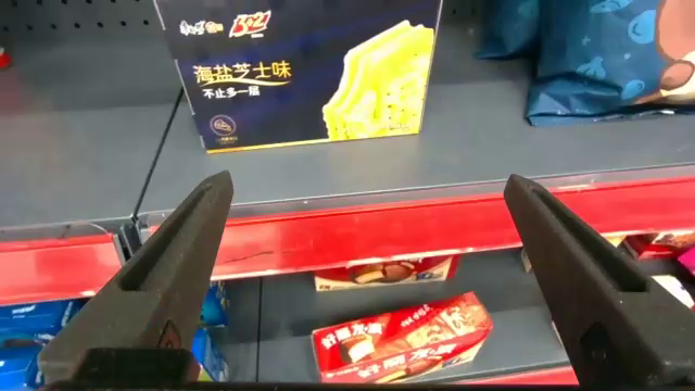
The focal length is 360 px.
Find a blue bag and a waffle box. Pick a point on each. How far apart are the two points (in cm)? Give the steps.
Blue bag: pixel (616, 61), depth ≈ 31.9 cm
Waffle box: pixel (305, 70), depth ≈ 29.0 cm
Gap in the image plane ≈ 27.8 cm
Depth gap = 31.9 − 29.0 = 2.9 cm
Distance = √(gap in the image plane² + depth gap²) = √(27.8² + 2.9²) = 28.0 cm
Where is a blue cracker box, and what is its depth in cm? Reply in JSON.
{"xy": [33, 322], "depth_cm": 56.1}
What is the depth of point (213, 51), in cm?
26.7
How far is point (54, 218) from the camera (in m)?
0.258
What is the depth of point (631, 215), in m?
0.311
